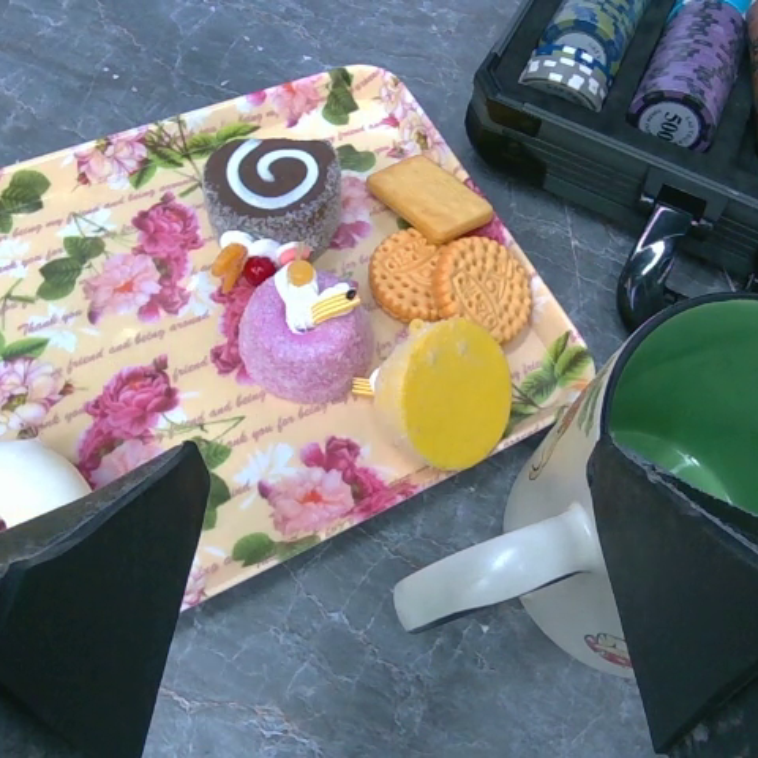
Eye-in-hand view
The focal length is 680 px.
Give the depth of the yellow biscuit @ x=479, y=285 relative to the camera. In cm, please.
around 28.9cm
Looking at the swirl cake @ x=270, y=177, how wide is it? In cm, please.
around 5.6cm
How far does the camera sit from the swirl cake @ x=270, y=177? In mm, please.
around 286mm
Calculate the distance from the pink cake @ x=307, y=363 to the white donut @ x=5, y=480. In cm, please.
around 11.0cm
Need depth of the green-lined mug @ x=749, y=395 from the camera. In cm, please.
around 23.2cm
